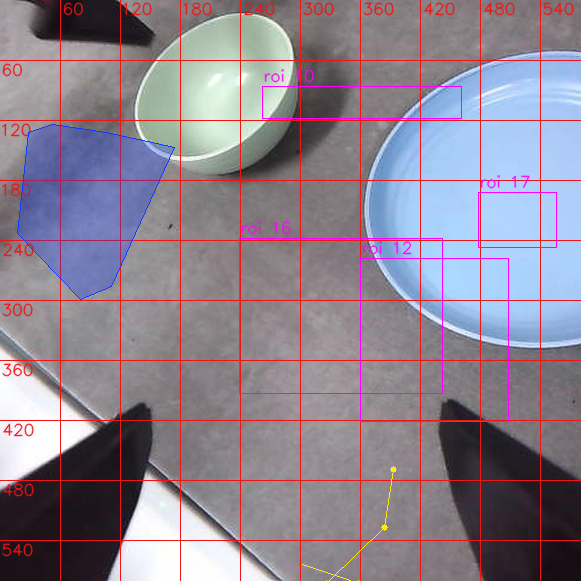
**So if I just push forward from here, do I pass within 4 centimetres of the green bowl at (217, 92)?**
no

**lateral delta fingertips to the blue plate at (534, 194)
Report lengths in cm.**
right by 15.3 centimetres

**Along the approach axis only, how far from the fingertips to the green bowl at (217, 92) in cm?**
40.0 centimetres

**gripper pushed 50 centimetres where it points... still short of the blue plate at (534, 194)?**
no

